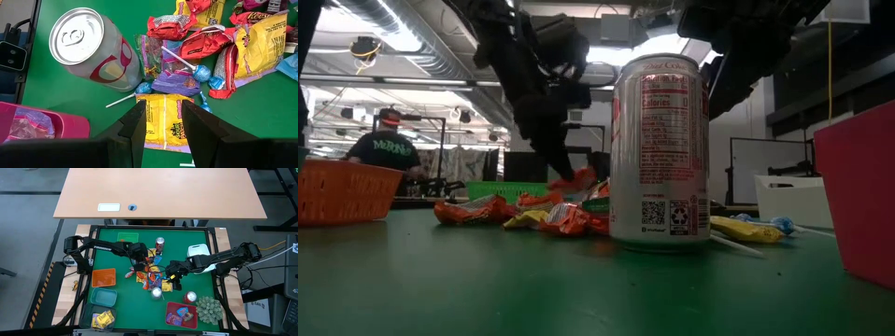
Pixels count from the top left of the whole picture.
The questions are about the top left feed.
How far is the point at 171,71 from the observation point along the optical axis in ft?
0.668

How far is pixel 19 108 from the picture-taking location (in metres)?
0.230

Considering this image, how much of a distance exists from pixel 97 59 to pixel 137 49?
9.6 cm

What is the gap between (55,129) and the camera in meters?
0.243

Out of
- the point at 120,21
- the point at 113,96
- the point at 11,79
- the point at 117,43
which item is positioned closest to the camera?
the point at 117,43

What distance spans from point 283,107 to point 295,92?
2.3 cm

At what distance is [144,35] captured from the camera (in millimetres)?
253

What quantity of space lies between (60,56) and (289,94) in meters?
0.265

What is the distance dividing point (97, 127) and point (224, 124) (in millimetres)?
210

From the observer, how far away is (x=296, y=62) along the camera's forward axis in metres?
0.186

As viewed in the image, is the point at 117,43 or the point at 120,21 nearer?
the point at 117,43

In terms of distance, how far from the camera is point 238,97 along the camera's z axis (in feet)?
0.662

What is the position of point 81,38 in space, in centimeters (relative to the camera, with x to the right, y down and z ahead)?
(-5.7, -3.8, 12.8)

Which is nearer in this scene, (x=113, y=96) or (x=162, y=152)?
(x=162, y=152)

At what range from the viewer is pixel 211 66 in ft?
0.710

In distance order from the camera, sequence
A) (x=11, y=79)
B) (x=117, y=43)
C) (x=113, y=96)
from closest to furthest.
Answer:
(x=117, y=43) → (x=113, y=96) → (x=11, y=79)

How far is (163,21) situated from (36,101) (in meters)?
0.266

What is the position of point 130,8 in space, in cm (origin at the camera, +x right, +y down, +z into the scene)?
(-3.1, -13.4, 27.0)

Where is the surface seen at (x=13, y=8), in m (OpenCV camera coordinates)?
(-0.309, -0.171, 0.344)

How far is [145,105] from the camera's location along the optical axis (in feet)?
0.315

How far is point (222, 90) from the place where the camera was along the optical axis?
0.197 m

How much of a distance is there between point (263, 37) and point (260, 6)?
0.255ft

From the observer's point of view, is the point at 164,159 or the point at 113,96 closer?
the point at 164,159
